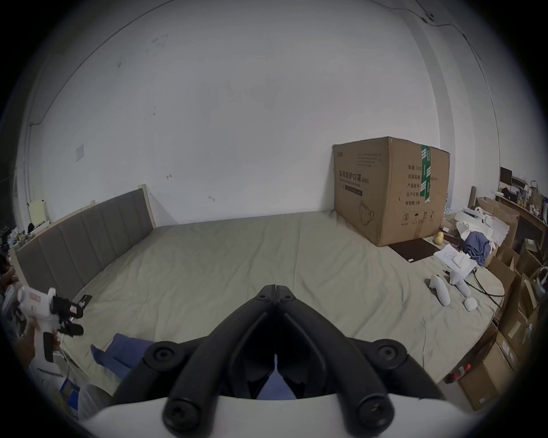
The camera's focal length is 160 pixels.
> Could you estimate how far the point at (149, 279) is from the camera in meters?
Looks like 0.524 m.
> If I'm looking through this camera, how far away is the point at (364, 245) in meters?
About 0.682 m from the camera.
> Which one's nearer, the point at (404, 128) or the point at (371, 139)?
It's the point at (371, 139).
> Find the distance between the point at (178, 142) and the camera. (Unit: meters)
0.988 m.
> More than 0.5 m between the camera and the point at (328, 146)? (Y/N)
Y
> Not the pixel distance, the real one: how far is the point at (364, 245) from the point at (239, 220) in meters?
The distance is about 0.813 m.
